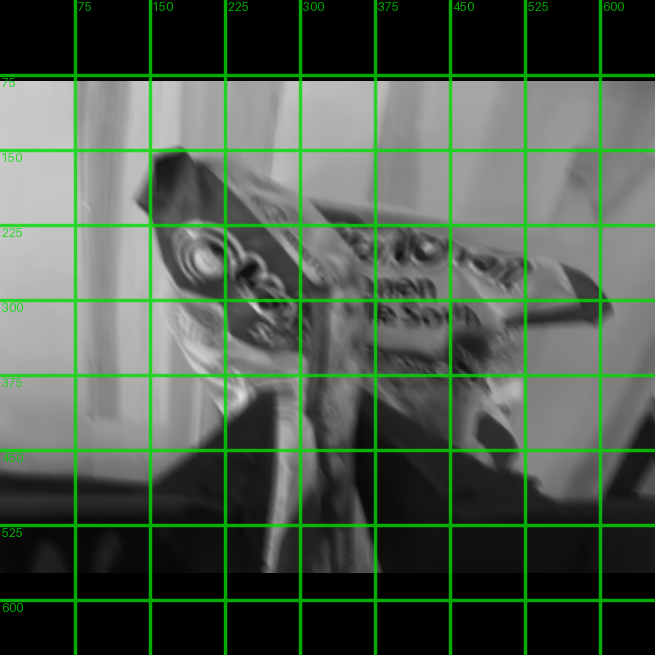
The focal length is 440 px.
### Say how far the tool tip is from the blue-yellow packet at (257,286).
1.4 inches

